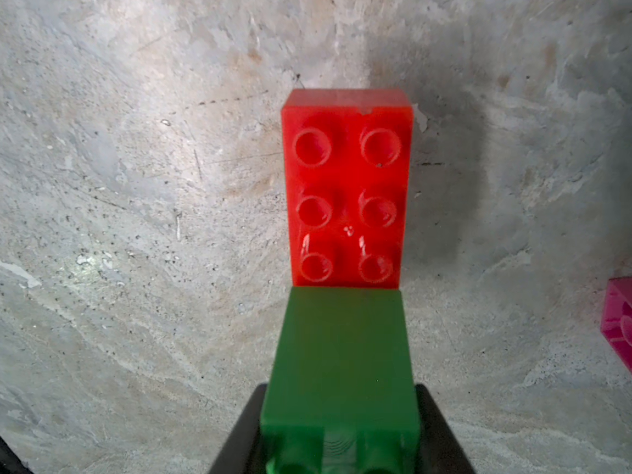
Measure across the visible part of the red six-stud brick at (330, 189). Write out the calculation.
Real size: about 3.2 cm
Endpoints: (286, 189), (407, 189)
Size in pixels = 407 - 286 = 121 px
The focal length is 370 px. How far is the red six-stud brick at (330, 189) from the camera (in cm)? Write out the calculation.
Depth = focal length * real size / size in pixels = 370 * 3.2 / 121 = 9.8 cm
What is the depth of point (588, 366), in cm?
20.6
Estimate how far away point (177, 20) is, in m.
0.135
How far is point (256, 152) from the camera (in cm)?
15.6
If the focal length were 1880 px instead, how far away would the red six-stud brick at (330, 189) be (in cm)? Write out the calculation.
Depth = focal length * real size / size in pixels = 1880 * 3.2 / 121 = 49.7 cm
